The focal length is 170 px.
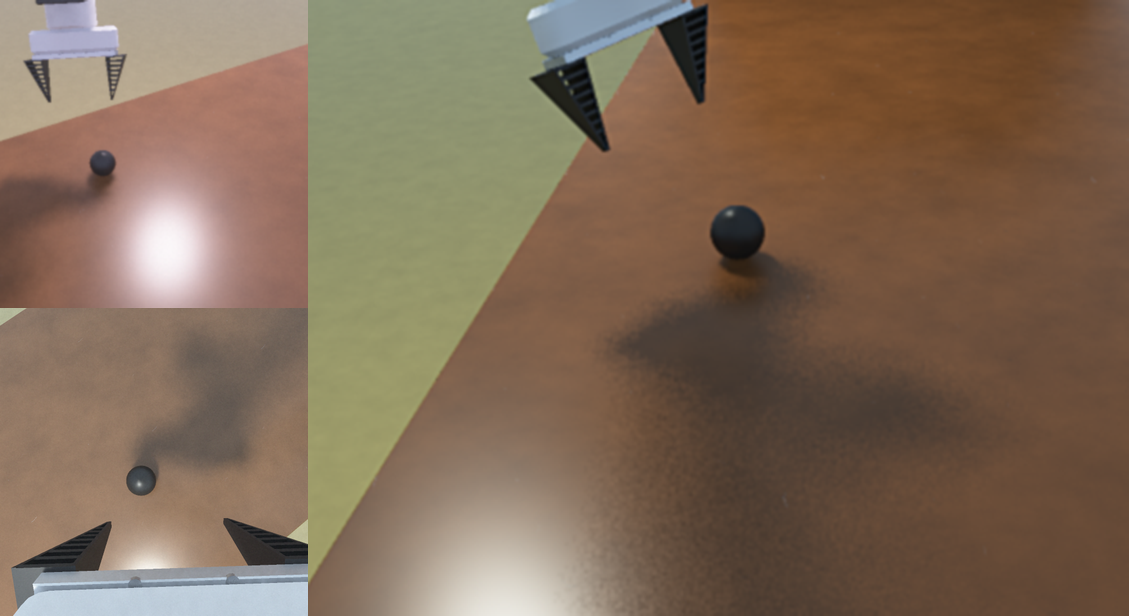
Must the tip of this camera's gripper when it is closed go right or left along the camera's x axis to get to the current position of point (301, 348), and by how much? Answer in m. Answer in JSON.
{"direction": "right", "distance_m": 0.196}

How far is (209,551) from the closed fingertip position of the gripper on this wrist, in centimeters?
10.9

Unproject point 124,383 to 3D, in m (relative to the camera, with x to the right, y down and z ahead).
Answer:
(-0.043, -0.115, 0.253)

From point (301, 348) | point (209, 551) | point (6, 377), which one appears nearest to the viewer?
point (209, 551)

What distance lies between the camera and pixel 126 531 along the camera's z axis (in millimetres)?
210

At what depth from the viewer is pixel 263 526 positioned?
0.650 ft

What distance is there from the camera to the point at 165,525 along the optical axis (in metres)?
0.207

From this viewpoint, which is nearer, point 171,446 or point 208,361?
point 171,446

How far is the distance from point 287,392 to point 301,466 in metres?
0.099

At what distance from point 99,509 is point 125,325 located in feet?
0.931

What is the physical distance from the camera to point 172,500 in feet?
0.697

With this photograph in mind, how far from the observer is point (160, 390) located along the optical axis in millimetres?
246

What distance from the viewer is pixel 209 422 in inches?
9.03

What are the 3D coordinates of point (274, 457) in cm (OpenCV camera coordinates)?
(14.9, -0.6, 21.3)

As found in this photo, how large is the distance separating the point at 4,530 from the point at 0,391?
0.680ft

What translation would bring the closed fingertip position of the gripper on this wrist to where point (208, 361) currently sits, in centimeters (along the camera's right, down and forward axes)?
(6.8, -18.9, 12.6)

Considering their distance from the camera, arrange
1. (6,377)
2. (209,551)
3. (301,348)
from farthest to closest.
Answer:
(6,377) > (301,348) > (209,551)

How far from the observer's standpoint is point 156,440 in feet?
0.756

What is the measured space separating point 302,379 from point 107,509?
31.0cm

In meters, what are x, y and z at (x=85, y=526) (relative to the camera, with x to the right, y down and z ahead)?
(-0.085, 0.081, 0.215)

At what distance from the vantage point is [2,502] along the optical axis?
23.1 cm

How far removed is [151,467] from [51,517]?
14.4 cm

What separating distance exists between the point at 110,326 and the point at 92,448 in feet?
0.669

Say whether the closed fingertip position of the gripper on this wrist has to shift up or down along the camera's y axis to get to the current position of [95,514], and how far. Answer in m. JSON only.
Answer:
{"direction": "down", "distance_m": 0.023}

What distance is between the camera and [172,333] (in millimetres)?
264

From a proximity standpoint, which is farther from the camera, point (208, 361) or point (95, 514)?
point (208, 361)
